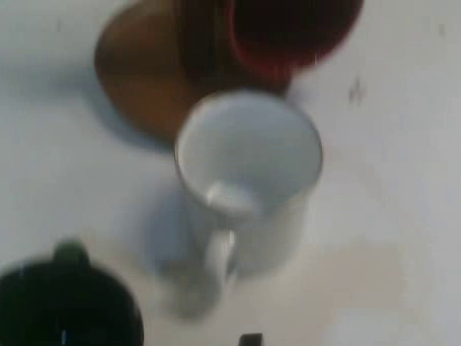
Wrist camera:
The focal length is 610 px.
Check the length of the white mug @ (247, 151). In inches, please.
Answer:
4.4 in
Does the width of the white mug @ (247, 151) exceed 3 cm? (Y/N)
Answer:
Y
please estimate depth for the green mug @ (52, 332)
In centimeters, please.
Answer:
35.3 cm
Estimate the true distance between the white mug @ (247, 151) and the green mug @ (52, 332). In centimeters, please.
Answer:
16.0 cm
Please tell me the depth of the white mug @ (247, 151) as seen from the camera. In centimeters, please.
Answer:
39.3 cm
